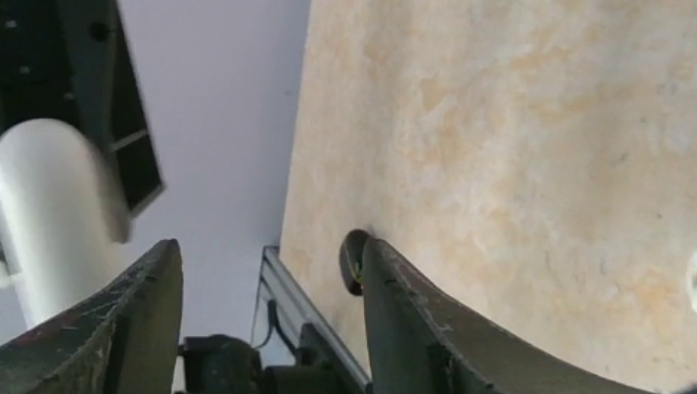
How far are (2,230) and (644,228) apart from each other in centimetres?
25.8

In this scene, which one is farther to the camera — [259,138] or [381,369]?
[259,138]

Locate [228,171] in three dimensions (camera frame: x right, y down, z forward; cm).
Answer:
(-15.9, -3.4, 83.1)

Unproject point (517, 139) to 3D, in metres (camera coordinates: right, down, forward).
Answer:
(0.097, -0.033, 0.380)

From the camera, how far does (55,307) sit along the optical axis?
0.153 m

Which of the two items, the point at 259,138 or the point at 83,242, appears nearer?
the point at 83,242

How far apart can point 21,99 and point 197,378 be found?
35.5cm

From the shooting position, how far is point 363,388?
0.555m

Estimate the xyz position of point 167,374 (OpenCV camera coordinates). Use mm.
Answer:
(-35, 34, 122)

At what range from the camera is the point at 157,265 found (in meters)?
0.119

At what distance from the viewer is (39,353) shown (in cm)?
8.0

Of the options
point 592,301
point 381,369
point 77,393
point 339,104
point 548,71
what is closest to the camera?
point 77,393

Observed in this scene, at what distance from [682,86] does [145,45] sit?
0.626m

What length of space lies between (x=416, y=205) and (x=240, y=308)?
0.470 metres

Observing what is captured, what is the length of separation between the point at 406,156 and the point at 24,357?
0.444 metres

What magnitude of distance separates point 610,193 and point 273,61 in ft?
1.875

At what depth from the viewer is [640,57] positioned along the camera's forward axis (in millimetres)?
300

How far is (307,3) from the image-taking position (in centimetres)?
81.0

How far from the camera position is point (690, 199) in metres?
0.275

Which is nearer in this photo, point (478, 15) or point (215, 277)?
point (478, 15)

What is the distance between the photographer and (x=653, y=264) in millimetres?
290

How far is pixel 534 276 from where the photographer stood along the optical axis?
36.1 centimetres

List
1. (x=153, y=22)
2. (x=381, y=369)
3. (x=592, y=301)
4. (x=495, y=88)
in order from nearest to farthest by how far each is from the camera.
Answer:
1. (x=381, y=369)
2. (x=592, y=301)
3. (x=495, y=88)
4. (x=153, y=22)
